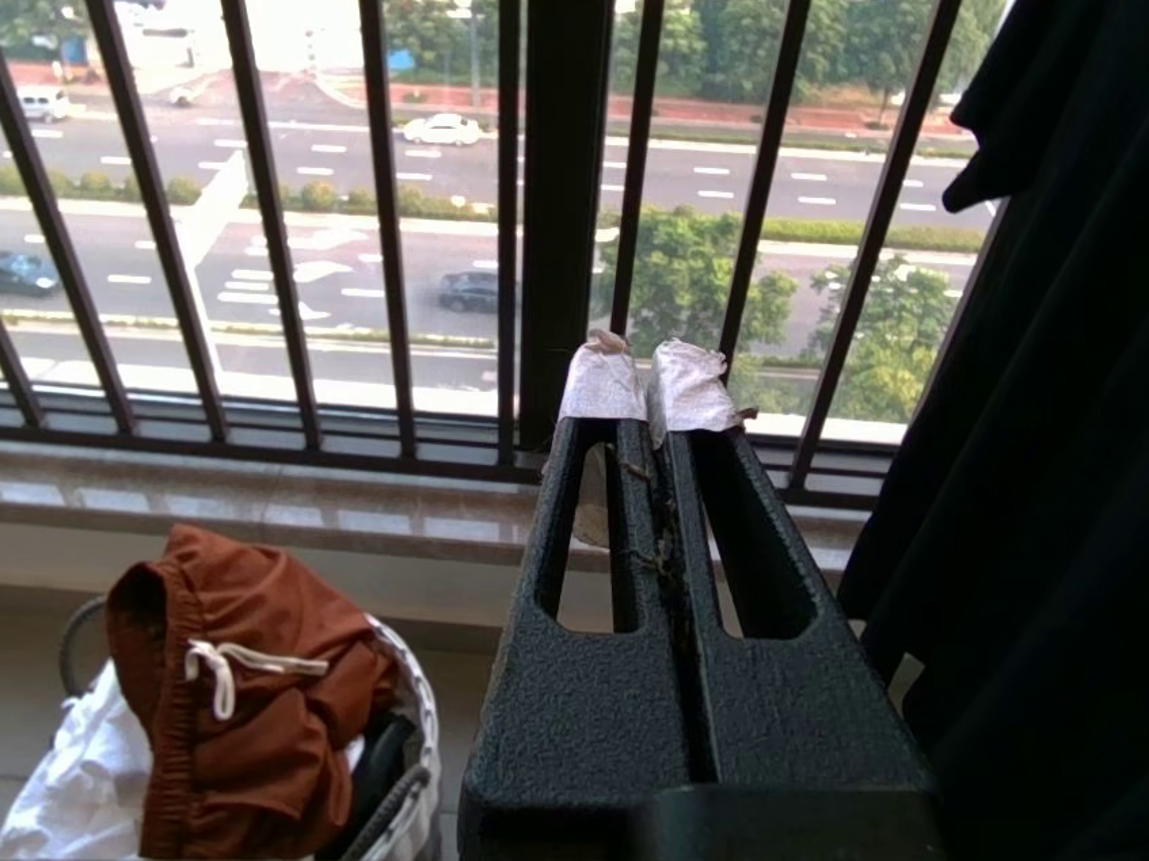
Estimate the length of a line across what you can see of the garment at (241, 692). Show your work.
Physical size ≈ 24.7 cm
Edges: (124, 692), (394, 692)
Apparent size = 394 - 124 = 270 px
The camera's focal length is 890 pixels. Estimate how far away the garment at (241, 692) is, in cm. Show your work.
Depth = focal length * physical size / apparent size = 890 * 24.7 / 270 = 81.4 cm
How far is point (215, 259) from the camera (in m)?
1.026
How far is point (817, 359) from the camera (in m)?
1.072
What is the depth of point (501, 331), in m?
1.074
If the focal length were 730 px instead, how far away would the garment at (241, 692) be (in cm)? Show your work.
Depth = focal length * physical size / apparent size = 730 * 24.7 / 270 = 66.8 cm
